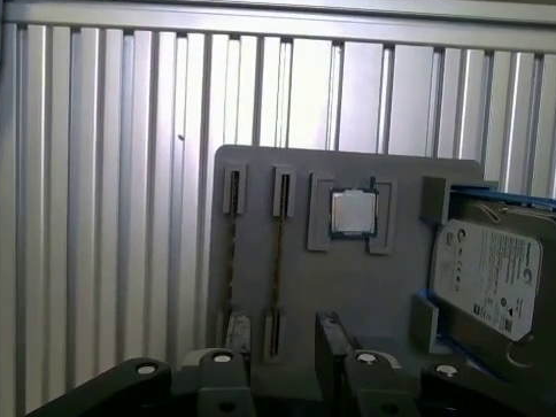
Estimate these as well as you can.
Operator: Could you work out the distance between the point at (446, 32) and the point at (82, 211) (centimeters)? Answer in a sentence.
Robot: The vector from the point at (446, 32) to the point at (82, 211) has a length of 31.3 centimeters.
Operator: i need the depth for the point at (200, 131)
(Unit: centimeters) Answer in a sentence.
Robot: Relative to the camera, the point at (200, 131) sits at a depth of 34.5 centimeters.
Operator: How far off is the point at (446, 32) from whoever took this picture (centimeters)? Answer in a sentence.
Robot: Measured from the camera, the point at (446, 32) is 35.3 centimeters away.
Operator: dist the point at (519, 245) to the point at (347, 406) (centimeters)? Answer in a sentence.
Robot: The Euclidean distance from the point at (519, 245) to the point at (347, 406) measures 19.1 centimeters.
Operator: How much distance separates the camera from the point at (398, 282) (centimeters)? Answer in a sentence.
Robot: The point at (398, 282) is at a depth of 36.1 centimeters.
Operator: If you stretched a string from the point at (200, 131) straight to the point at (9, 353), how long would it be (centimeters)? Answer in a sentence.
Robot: The real-world distance between the point at (200, 131) and the point at (9, 353) is approximately 23.3 centimeters.
